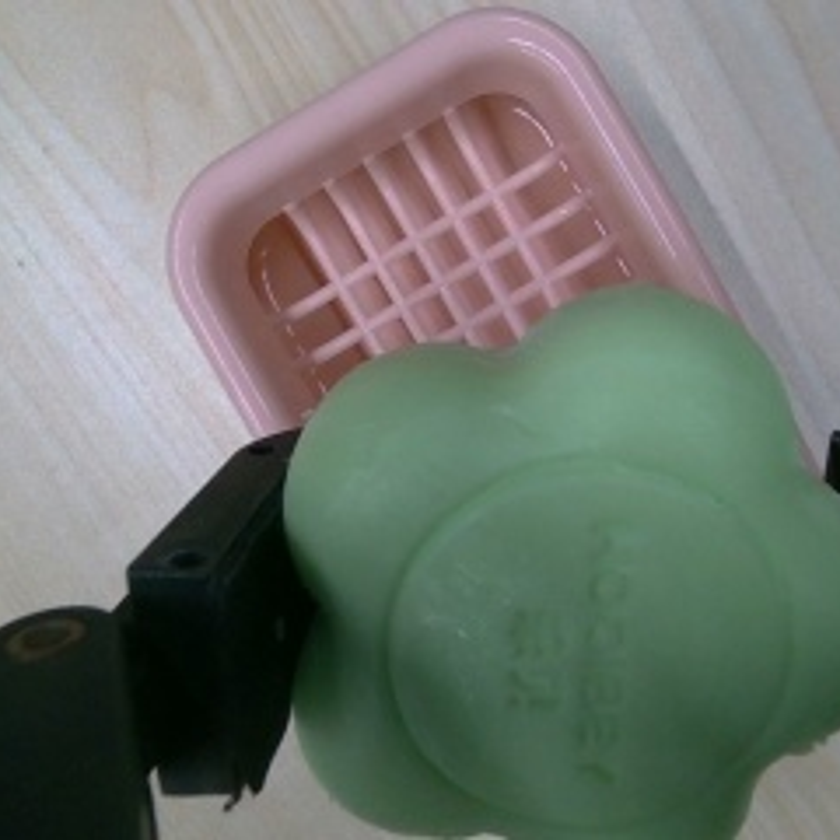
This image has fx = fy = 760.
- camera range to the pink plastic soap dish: 14.6 cm.
